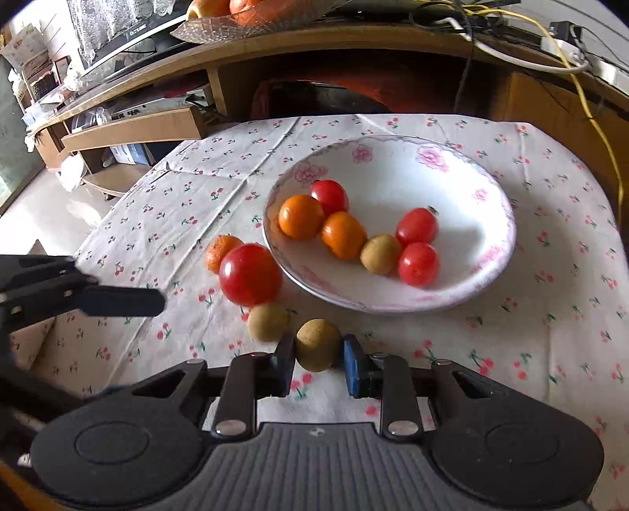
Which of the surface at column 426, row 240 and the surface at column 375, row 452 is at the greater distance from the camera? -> the surface at column 426, row 240
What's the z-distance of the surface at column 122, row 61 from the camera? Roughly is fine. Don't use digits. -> seventy-three centimetres
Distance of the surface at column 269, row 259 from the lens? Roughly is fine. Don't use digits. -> eighteen centimetres
